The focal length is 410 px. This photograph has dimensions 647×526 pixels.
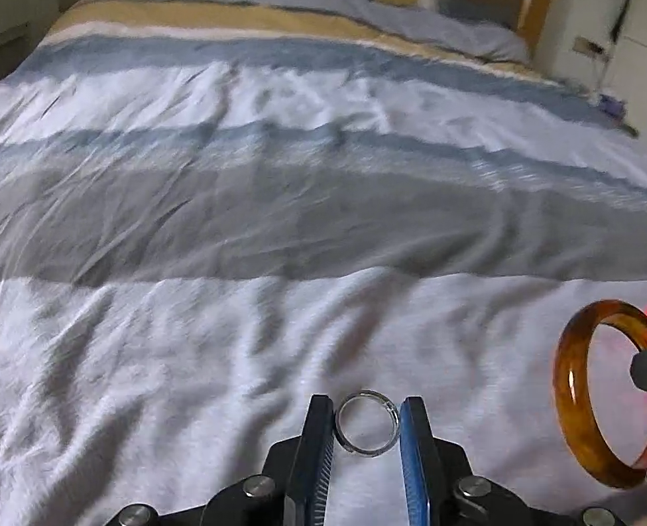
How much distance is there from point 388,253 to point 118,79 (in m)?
0.622

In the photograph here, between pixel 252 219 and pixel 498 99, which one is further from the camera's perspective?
pixel 498 99

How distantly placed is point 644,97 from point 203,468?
83.14 inches

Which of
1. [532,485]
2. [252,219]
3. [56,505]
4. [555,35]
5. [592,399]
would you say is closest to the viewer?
[56,505]

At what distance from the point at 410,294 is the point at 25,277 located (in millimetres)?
276

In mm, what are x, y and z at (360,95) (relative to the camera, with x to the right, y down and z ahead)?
(54, -269, 615)

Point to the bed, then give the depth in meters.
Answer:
(252,197), 0.338 meters

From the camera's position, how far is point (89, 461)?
15.6cm

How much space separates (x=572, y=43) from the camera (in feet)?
4.943

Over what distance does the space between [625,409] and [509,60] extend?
140.3 centimetres

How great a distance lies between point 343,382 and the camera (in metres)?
0.210

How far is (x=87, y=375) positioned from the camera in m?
0.192

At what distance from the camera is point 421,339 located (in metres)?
0.239

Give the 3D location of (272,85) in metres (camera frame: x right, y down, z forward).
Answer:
(-0.085, -0.282, 0.605)

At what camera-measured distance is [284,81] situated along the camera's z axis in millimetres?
637

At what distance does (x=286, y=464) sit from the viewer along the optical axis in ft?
0.270

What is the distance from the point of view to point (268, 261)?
0.905ft
